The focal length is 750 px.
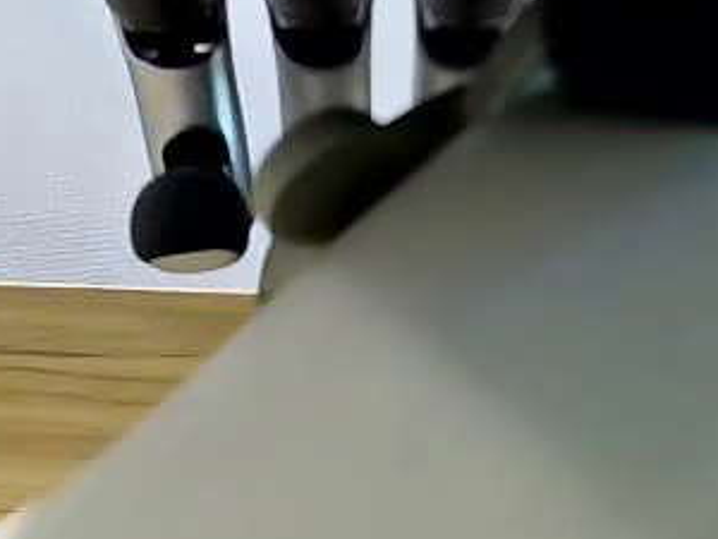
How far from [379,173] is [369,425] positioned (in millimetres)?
23

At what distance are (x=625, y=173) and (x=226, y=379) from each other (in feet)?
0.17

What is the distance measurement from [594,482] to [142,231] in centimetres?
7.1

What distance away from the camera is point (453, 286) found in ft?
0.20

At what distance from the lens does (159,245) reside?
0.10 meters

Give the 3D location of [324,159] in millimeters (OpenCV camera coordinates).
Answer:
(-3, -10, 72)

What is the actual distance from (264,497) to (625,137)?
39mm

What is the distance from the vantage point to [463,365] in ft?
0.19

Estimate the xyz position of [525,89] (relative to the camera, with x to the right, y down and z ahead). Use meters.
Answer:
(0.014, -0.015, 0.062)

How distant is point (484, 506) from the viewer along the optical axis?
0.208 feet

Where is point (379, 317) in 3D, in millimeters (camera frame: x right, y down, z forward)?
(2, 4, 66)

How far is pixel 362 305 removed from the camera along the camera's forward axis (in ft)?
0.22

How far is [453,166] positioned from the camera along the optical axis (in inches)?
2.53

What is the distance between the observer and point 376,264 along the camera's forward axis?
6.8cm

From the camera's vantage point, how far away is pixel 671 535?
57 mm

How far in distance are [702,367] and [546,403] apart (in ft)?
0.04

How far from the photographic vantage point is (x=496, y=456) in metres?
0.06
